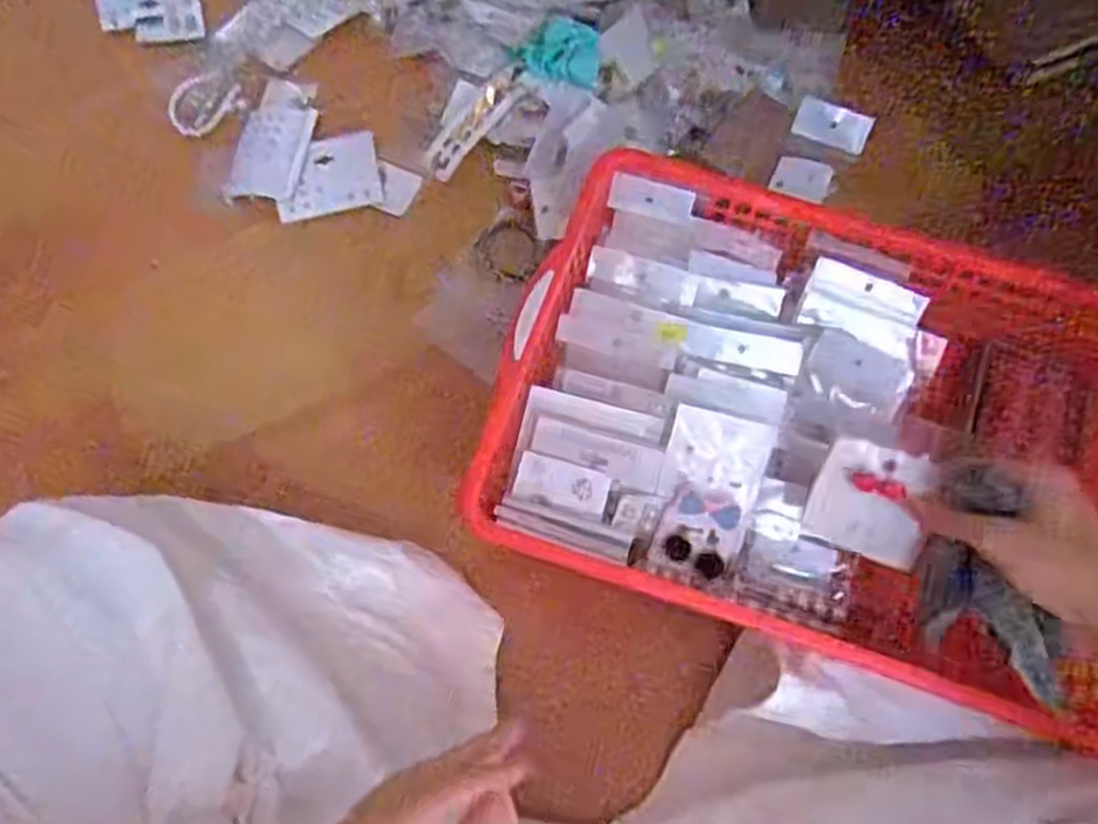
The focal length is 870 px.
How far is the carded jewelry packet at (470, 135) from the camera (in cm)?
69.9
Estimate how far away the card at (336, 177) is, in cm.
69.5
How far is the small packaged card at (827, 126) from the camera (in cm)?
70.6
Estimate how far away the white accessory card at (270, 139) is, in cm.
70.4
